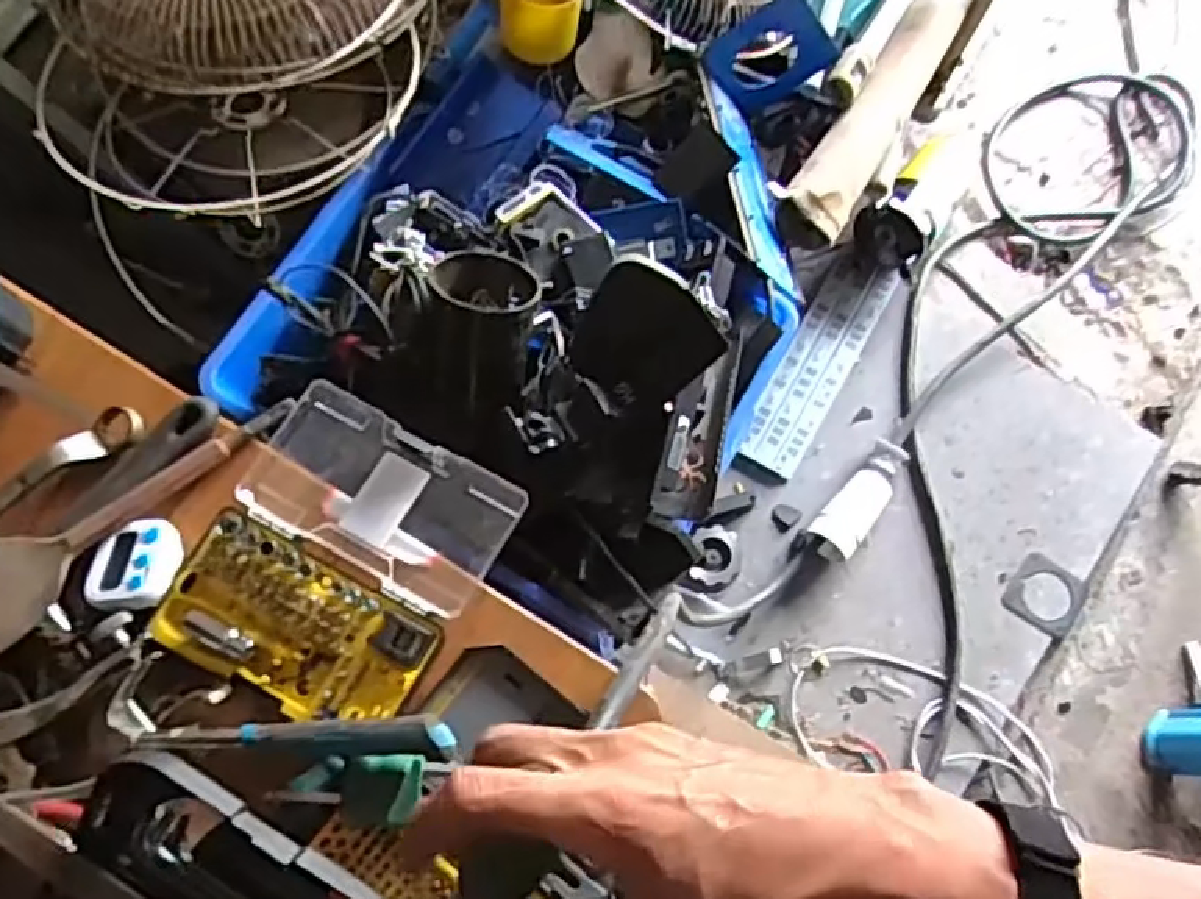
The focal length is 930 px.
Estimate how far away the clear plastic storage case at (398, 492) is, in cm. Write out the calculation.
Endpoints: (275, 426), (500, 550)
Actual span ≈ 19.4 cm
Span in pixels = √((500 - 275)² + (550 - 426)²) = 257 px
Depth = focal length · actual span / span in pixels = 930 · 19.4 / 257 = 70.2 cm
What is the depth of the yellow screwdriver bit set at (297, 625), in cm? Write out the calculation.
Endpoints: (184, 561), (410, 691)
Actual span ≈ 18.7 cm
Span in pixels = √((410 - 184)² + (691 - 561)²) = 261 px
Depth = focal length · actual span / span in pixels = 930 · 18.7 / 261 = 66.6 cm
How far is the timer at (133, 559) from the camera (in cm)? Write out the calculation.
Endpoints: (89, 564), (182, 563)
Actual span ≈ 6.6 cm
Span in pixels = √((182 - 89)² + (564 - 563)²) = 93 px
Depth = focal length · actual span / span in pixels = 930 · 6.6 / 93 = 66.0 cm
